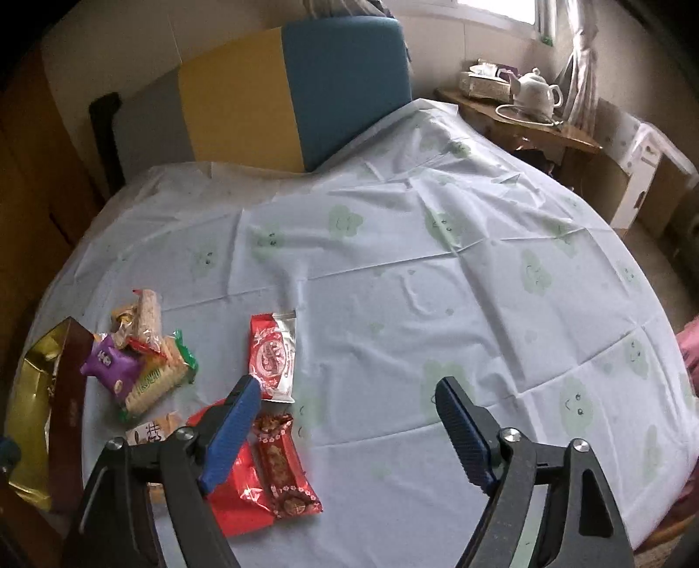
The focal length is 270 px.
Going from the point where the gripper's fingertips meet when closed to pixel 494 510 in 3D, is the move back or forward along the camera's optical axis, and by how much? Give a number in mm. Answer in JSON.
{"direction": "back", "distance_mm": 88}

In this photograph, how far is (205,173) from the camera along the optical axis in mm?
727

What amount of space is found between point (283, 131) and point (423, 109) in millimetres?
440

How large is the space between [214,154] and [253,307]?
30.23 inches

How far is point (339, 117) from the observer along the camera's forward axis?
2.243 feet

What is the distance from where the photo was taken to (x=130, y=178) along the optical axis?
721mm

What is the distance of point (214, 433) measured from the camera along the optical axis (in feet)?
0.23

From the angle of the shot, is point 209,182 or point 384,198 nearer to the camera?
point 384,198

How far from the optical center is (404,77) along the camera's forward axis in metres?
0.59

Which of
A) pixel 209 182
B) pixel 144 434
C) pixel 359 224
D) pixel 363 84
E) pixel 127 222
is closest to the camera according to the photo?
pixel 144 434

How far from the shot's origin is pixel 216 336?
25.3 centimetres

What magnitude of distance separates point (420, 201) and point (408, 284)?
14.3 centimetres

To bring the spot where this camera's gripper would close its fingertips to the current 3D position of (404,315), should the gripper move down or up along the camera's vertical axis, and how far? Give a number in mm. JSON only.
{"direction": "up", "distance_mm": 28}

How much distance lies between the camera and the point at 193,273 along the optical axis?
0.31 meters

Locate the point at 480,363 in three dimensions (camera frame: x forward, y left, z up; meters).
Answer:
(0.206, -0.115, -0.049)

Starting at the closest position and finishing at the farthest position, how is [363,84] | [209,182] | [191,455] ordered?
[191,455] → [363,84] → [209,182]

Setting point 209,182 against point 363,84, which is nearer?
point 363,84

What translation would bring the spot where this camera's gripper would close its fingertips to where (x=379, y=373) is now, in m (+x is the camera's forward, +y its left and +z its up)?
(0.086, -0.026, -0.019)

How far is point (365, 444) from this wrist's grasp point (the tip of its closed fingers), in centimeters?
8.6

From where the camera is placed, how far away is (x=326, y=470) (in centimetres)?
17.2

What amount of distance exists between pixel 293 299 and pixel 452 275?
16.5 centimetres

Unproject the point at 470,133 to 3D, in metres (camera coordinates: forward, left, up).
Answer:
(0.529, -0.316, 0.438)

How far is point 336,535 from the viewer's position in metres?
0.14

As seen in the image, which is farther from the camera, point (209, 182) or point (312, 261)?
point (209, 182)

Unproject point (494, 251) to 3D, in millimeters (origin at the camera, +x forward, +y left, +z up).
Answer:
(273, -171, 63)

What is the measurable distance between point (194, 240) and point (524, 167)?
65.2 cm

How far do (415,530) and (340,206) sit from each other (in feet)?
1.21
